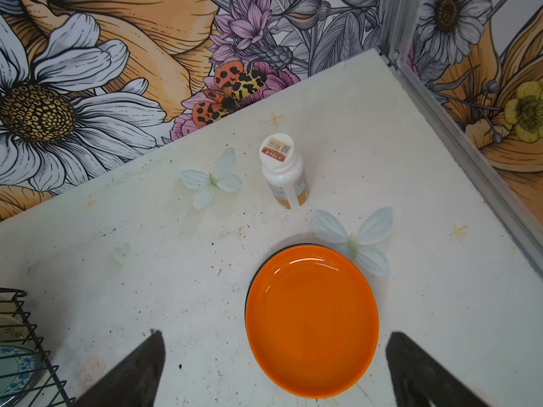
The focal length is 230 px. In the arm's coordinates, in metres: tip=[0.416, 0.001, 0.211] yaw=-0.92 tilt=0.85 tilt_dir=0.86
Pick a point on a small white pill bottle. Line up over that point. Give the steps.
Small white pill bottle: at (283, 172)
Where the gripper would land: (312, 319)
Error right in the image ≈ -0.016 m
Error up in the image ≈ 0.143 m
Image right, in the arm's axes = (cos(yaw), sin(yaw)) = (cos(-0.92), sin(-0.92)) = (0.606, -0.796)
Image up, in the arm's axes = (-sin(yaw), cos(yaw)) = (0.796, 0.606)
Move = error right × image right + error up × image up = -0.016 × (0.606, -0.796) + 0.143 × (0.796, 0.606) = (0.104, 0.099) m
Target = tip + move = (0.416, 0.001) + (0.104, 0.099) = (0.520, 0.100) m
Length of the move = √(0.104² + 0.099²) = 0.144 m
Lined up before the move (within 0.02 m)? 0.144 ≥ 0.02, so no
